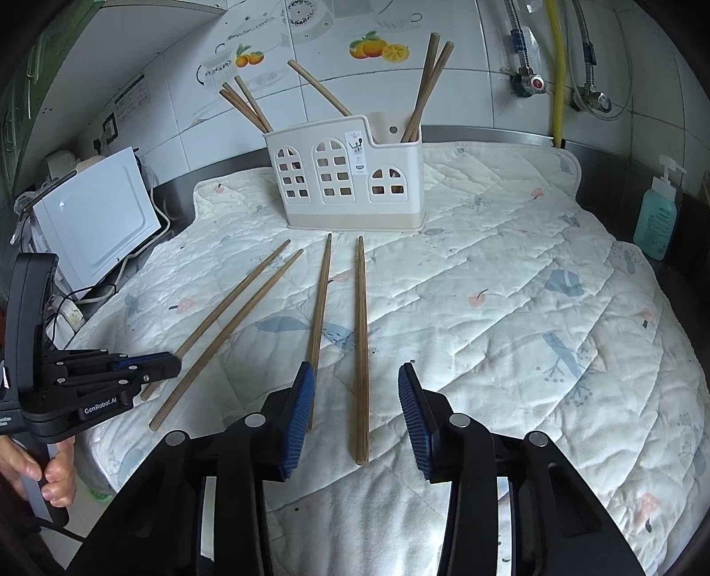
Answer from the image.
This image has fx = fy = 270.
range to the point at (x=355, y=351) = 18.4 cm.
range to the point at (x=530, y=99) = 29.2 cm.
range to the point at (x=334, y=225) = 34.0 cm.
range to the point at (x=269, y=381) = 17.5 cm.
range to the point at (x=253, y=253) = 32.8 cm.
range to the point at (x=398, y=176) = 27.5 cm.
